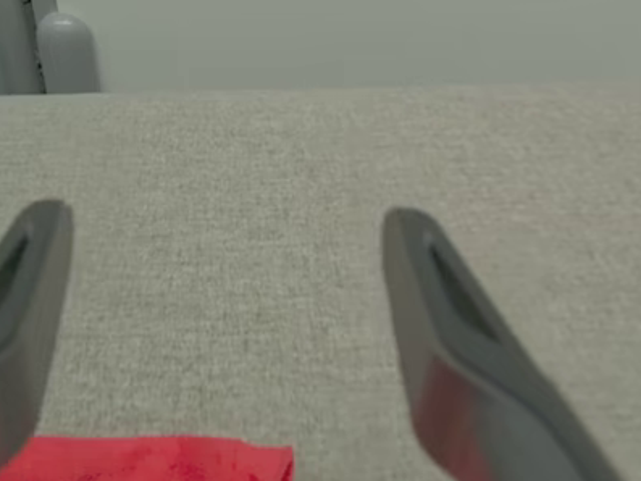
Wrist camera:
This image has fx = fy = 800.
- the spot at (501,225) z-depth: 23 centimeters
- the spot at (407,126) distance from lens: 27 centimeters
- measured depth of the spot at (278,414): 18 centimeters
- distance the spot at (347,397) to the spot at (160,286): 6 centimeters
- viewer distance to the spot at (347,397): 18 centimeters
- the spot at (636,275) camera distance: 22 centimeters
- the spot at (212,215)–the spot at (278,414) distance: 7 centimeters
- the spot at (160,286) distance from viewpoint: 20 centimeters
